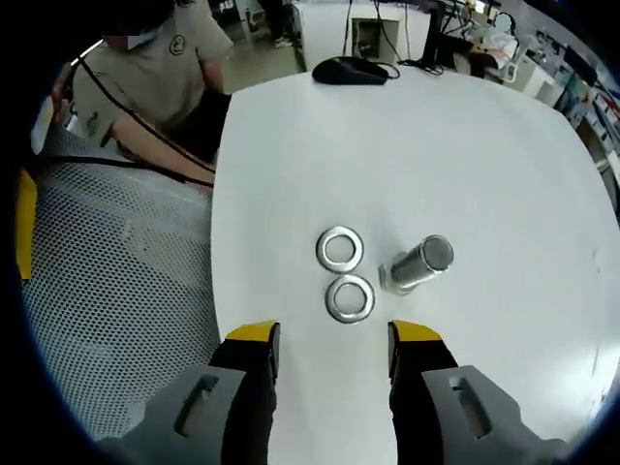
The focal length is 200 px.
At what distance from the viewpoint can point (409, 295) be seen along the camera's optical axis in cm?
14.1

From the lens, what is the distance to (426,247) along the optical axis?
0.086 m

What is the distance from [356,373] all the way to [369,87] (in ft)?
1.100

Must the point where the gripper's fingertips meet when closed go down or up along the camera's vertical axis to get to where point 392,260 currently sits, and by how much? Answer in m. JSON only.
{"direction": "up", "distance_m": 0.034}

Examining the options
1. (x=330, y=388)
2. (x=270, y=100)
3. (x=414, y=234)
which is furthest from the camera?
(x=270, y=100)

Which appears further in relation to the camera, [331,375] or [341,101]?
[341,101]

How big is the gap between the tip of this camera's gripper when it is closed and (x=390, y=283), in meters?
0.041

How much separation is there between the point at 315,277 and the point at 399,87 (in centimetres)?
29.1

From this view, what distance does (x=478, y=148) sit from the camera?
7.35 inches

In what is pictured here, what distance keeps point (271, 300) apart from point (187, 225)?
0.376 feet

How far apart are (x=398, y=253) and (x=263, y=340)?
4.58 inches

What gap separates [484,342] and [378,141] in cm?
22.2

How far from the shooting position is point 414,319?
0.134 m

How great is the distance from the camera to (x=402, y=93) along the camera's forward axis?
229 millimetres

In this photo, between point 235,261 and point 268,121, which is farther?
point 268,121

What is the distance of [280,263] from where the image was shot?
0.158m

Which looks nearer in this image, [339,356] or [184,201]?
[339,356]

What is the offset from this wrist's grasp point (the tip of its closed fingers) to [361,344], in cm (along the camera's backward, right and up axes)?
(-0.4, 1.6, -2.6)

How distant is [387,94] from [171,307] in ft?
1.168

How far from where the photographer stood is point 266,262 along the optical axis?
0.160 meters

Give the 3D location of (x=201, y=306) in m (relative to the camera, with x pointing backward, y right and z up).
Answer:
(-0.166, -0.122, -0.074)

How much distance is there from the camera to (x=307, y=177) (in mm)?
185

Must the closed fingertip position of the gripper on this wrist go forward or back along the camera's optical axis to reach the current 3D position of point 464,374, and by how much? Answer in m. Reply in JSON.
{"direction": "back", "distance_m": 0.082}

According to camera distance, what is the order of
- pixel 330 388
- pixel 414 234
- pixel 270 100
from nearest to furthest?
pixel 330 388 → pixel 414 234 → pixel 270 100

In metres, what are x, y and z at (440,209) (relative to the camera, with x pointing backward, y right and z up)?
(-0.163, 0.104, 0.020)

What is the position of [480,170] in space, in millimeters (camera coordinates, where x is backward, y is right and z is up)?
(-175, 178, 71)

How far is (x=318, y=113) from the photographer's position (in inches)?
8.66
